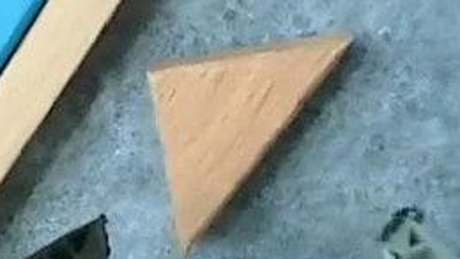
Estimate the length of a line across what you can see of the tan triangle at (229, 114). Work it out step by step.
True span ≈ 2.3 cm
Opposite edges: (166, 64), (270, 147)
Span in the image = sqrt((270 - 166)^2 + (147 - 64)^2) = 133 px
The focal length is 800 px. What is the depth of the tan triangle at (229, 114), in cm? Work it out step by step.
Depth = focal length * true span / span in the image = 800 * 2.3 / 133 = 13.8 cm
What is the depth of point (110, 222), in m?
0.150
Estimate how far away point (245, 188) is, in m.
0.147
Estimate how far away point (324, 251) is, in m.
0.150
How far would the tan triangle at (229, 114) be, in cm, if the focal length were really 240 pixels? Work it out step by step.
Depth = focal length * true span / span in the image = 240 * 2.3 / 133 = 4.2 cm
